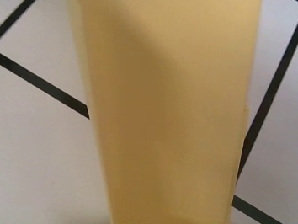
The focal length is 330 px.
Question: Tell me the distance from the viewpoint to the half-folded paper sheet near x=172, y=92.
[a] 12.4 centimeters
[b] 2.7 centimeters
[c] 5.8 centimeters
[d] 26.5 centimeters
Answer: a

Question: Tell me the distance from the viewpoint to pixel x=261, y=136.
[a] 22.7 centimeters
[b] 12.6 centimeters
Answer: b

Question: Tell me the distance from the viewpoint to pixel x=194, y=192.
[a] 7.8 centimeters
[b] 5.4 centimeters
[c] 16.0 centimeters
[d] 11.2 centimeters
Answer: d

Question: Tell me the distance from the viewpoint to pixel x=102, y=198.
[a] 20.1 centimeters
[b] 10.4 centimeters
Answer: b

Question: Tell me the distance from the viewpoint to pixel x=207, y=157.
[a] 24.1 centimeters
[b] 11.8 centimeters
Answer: b

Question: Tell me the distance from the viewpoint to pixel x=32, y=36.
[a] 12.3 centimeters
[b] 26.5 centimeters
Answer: a

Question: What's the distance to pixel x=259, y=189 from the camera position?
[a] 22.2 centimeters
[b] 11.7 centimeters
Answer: b

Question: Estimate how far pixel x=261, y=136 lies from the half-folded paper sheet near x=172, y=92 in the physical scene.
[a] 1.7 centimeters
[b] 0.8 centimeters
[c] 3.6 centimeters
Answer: c

